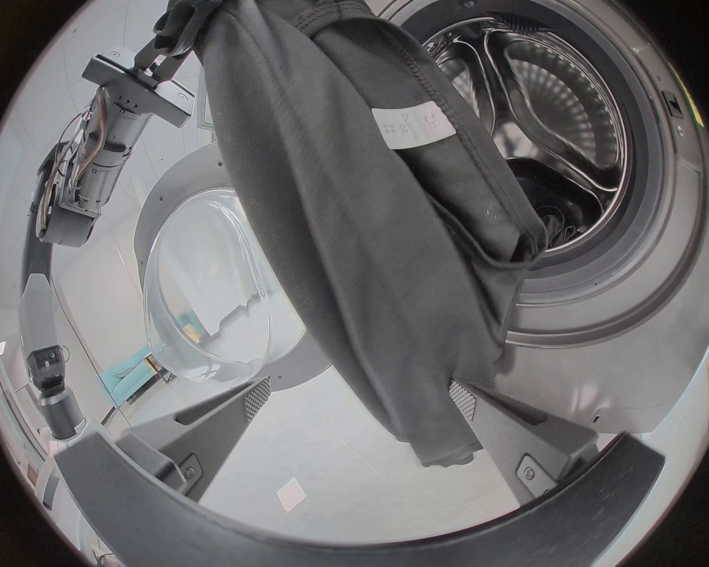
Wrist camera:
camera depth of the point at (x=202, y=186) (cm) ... 22.5
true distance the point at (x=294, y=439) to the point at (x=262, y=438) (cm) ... 13.1
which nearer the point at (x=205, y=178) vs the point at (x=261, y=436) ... point at (x=205, y=178)
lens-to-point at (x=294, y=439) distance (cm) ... 42.1
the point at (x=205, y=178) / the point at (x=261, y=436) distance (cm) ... 68.4
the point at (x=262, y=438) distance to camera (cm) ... 45.0
